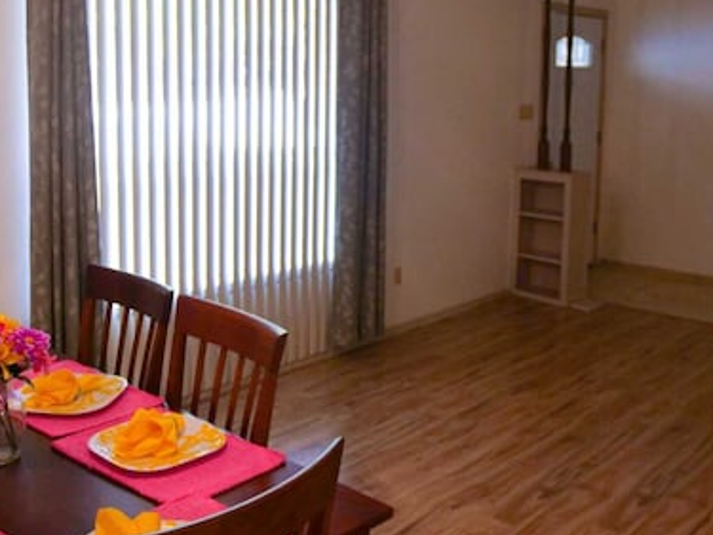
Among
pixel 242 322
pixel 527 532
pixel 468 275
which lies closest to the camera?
pixel 242 322

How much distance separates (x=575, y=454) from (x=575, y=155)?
3466 mm

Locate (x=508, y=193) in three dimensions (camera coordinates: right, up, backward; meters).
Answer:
(1.05, 0.51, -5.78)

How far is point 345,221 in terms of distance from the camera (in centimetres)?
447

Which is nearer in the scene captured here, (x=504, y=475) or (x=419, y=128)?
(x=504, y=475)

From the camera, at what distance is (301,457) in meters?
3.42

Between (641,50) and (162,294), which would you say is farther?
(641,50)

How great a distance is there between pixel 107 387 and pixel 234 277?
1.94 meters

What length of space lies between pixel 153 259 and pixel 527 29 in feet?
10.5

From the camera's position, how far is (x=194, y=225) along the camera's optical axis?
3874mm

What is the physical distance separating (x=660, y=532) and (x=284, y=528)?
7.14 ft

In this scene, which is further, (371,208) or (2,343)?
(371,208)

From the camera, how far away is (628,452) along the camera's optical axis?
3.54 meters

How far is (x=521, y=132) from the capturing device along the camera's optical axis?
581 cm

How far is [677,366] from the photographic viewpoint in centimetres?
454

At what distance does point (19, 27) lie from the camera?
315cm

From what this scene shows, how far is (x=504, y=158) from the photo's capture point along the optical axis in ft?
18.7

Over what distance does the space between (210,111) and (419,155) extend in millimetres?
1585

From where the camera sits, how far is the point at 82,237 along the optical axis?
11.0 ft

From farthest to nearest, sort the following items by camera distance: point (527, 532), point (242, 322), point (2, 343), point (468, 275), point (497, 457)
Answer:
point (468, 275) > point (497, 457) > point (527, 532) > point (242, 322) > point (2, 343)

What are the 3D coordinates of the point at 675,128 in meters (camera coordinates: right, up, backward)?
(2.46, 1.07, -6.34)

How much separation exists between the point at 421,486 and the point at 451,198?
2443mm

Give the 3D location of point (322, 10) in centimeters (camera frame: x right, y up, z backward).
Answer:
(-18, 131, -423)
